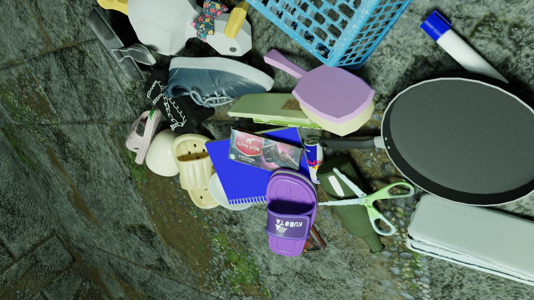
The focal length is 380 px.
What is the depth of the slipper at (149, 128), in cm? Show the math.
Edges: (157, 109), (135, 162)
Physical size across the view ≈ 15.6 cm
Apparent size = sqrt((157 - 135)^2 + (162 - 109)^2) = 57 px
Depth = focal length * physical size / apparent size = 380 * 15.6 / 57 = 104.0 cm
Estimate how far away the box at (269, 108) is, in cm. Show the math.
Edges: (227, 113), (312, 120)
Physical size across the view ≈ 16.0 cm
Apparent size = sqrt((312 - 227)^2 + (120 - 113)^2) = 85 px
Depth = focal length * physical size / apparent size = 380 * 16.0 / 85 = 71.5 cm
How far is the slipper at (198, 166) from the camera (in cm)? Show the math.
Edges: (189, 133), (200, 208)
Physical size across the view ≈ 18.9 cm
Apparent size = sqrt((200 - 189)^2 + (208 - 133)^2) = 76 px
Depth = focal length * physical size / apparent size = 380 * 18.9 / 76 = 94.5 cm
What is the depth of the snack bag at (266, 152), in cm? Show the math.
Edges: (230, 142), (300, 163)
Physical size across the view ≈ 14.9 cm
Apparent size = sqrt((300 - 230)^2 + (163 - 142)^2) = 73 px
Depth = focal length * physical size / apparent size = 380 * 14.9 / 73 = 77.6 cm
